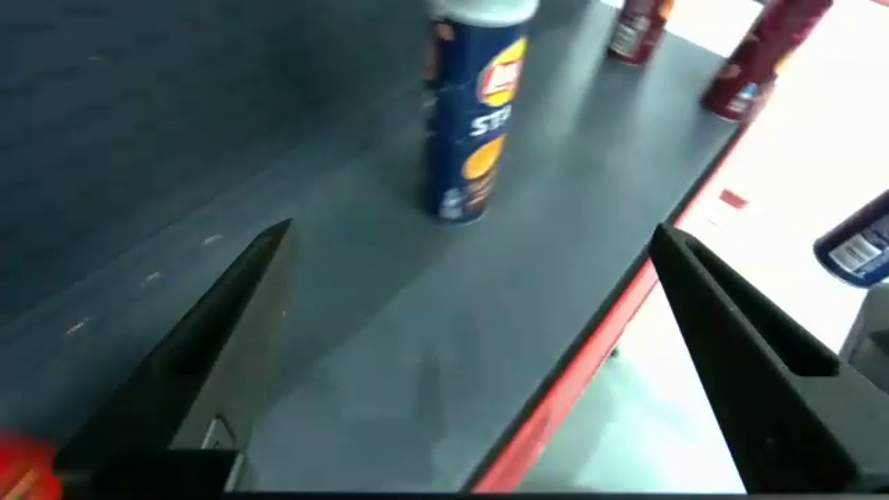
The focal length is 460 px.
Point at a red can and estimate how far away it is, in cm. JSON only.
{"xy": [785, 22], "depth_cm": 47.4}
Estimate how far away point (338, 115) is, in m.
0.449
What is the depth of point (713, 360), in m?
0.099
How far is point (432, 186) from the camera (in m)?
0.410
